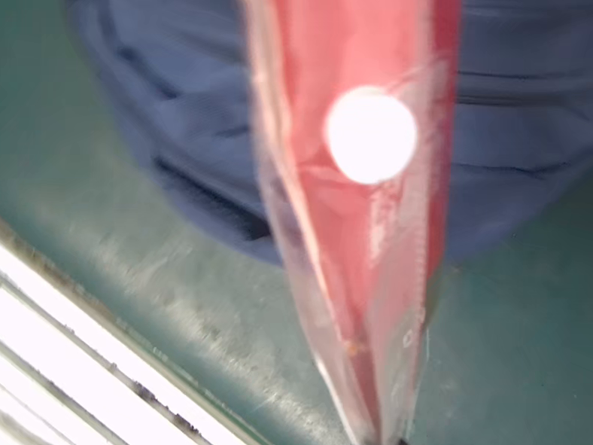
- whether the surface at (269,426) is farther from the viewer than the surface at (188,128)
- Yes
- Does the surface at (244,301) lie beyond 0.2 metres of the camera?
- Yes
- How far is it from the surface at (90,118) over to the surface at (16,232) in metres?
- Roughly 0.080 metres in a straight line.
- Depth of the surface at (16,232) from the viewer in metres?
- Looks like 0.345 metres.
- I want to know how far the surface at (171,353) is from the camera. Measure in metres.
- 0.333 metres, roughly.
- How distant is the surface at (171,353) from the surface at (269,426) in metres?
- Roughly 0.073 metres.
